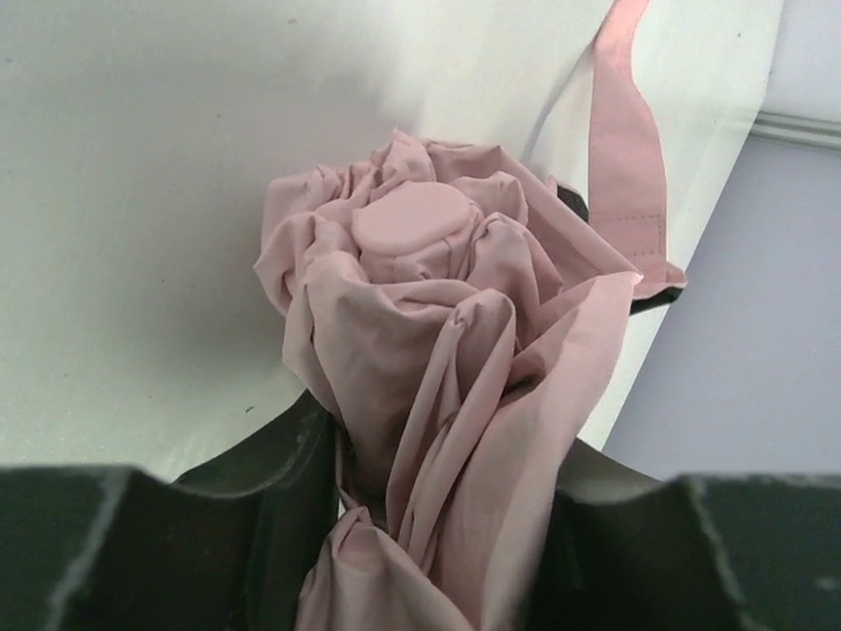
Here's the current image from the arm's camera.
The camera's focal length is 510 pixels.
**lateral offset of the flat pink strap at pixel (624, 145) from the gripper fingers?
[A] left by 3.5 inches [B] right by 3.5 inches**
B

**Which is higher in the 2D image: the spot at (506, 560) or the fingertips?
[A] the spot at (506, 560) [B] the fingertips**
B

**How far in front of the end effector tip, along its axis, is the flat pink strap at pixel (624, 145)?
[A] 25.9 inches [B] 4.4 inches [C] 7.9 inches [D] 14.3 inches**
B

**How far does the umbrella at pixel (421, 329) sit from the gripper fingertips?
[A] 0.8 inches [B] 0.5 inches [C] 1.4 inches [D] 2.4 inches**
D

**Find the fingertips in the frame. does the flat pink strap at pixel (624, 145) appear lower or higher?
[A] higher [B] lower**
A

